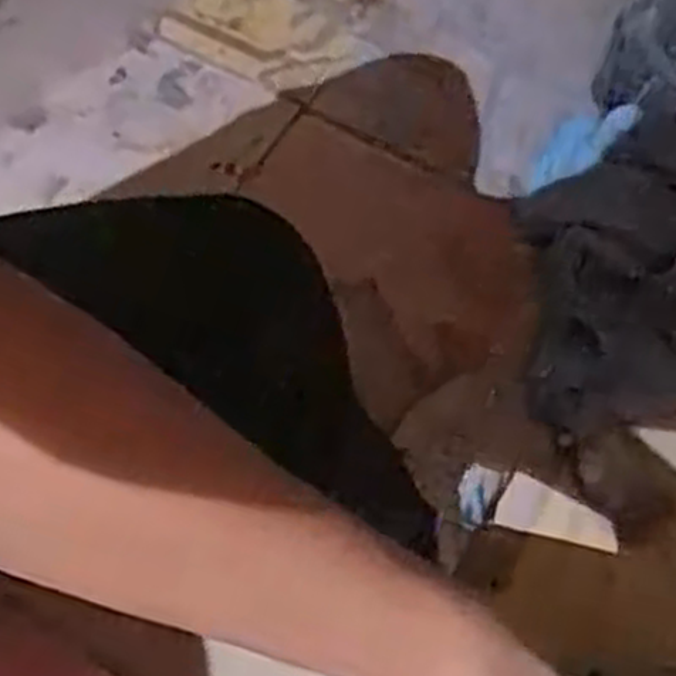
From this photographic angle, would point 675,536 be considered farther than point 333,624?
Yes

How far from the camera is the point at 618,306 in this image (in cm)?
93.6

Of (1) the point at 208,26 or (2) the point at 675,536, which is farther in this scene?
(1) the point at 208,26

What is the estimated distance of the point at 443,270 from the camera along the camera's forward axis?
1005 mm

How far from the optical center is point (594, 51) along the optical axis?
1051 millimetres

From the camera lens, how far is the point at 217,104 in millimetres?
1126

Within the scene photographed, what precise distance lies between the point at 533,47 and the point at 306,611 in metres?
0.841

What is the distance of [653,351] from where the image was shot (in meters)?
0.926

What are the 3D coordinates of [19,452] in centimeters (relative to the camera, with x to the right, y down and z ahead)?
(-8.5, 3.0, 31.1)

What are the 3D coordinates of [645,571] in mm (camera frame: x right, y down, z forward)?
(251, 191, 876)

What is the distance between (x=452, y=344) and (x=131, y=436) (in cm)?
67.7

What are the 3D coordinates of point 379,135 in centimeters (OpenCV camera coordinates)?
(4.2, -20.3, 107.5)

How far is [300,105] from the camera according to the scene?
1088 millimetres

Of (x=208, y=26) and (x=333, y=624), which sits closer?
(x=333, y=624)

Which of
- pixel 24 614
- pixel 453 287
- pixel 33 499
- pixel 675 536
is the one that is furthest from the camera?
pixel 453 287

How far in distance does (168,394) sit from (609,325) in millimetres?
665

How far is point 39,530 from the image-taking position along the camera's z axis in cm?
33.0

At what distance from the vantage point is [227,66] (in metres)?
1.149

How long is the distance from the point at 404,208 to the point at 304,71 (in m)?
0.187

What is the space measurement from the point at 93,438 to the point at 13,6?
0.973 m

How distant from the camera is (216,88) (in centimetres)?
113.4

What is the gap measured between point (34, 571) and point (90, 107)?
0.874 m

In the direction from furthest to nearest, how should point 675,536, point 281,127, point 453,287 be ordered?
point 281,127 > point 453,287 > point 675,536
